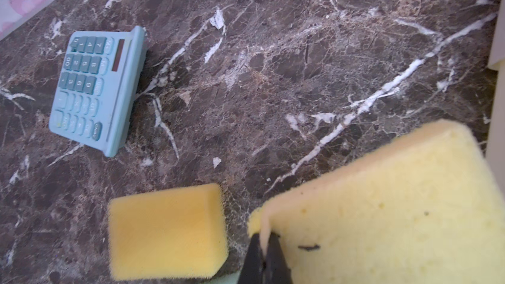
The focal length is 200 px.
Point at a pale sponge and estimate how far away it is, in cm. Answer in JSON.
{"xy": [167, 234], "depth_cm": 17.8}
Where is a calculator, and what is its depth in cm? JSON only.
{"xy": [102, 67], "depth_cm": 21.6}
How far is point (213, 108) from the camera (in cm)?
21.0
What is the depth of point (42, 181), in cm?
25.3
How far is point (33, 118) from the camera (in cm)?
26.8
